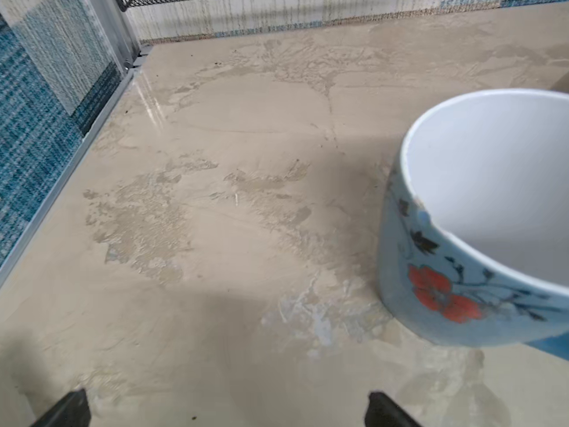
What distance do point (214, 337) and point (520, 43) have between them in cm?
38.3

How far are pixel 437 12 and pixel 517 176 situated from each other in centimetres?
31.7

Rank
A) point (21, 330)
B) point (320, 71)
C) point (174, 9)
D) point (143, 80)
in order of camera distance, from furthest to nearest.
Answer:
point (174, 9)
point (143, 80)
point (320, 71)
point (21, 330)

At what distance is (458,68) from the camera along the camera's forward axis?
1.052 ft

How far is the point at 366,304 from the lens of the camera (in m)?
0.197

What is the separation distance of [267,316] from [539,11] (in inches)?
16.10

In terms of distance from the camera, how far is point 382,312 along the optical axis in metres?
0.194

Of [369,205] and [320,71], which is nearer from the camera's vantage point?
[369,205]

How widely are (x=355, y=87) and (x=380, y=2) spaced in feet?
0.533

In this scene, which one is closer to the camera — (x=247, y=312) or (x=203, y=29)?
(x=247, y=312)

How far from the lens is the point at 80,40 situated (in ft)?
1.192

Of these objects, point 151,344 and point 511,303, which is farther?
point 151,344

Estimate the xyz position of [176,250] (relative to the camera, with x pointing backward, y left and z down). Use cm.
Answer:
(-22.1, 8.6, 2.7)

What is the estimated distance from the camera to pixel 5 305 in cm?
19.6

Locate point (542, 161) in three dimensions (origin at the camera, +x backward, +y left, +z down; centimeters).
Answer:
(-14.7, -10.5, -2.0)

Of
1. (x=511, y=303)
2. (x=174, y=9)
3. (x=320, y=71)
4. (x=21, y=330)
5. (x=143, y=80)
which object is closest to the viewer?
(x=511, y=303)

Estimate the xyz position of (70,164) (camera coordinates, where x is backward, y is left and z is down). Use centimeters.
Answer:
(-35.2, 29.1, -6.3)

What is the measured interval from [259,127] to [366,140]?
9.9cm

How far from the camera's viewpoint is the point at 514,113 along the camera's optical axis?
0.464 ft

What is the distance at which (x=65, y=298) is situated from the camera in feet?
0.655

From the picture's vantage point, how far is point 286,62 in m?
0.354

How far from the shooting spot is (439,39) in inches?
13.83

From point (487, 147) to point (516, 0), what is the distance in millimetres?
368
